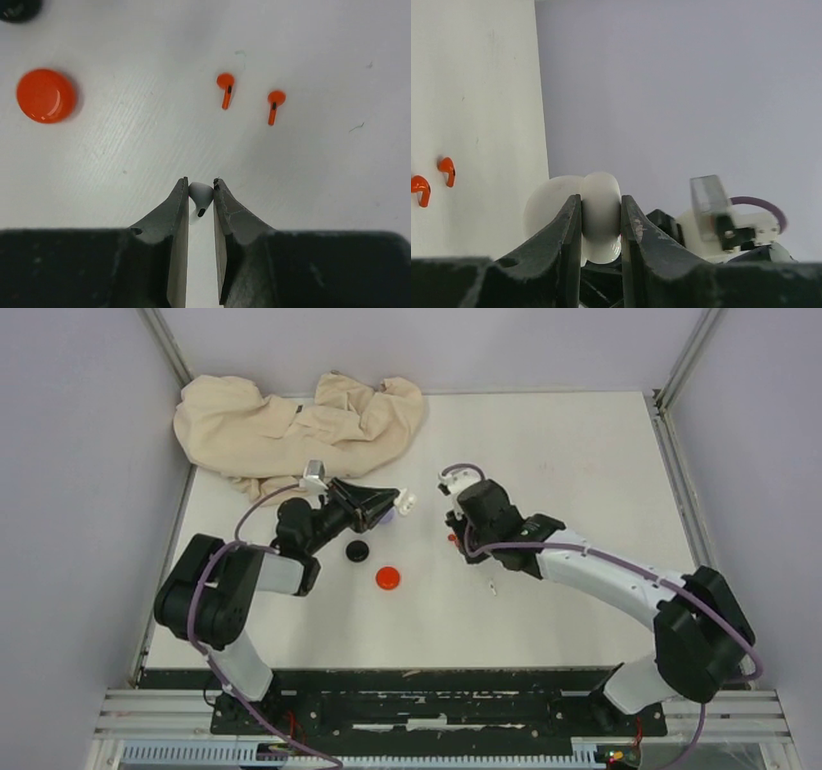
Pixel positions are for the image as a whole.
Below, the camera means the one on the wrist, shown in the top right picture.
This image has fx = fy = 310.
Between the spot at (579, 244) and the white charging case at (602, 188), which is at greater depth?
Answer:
white charging case at (602, 188)
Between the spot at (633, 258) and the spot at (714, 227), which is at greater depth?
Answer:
spot at (714, 227)
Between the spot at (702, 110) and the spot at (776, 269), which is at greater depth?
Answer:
spot at (702, 110)
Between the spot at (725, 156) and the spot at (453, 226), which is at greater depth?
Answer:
spot at (725, 156)
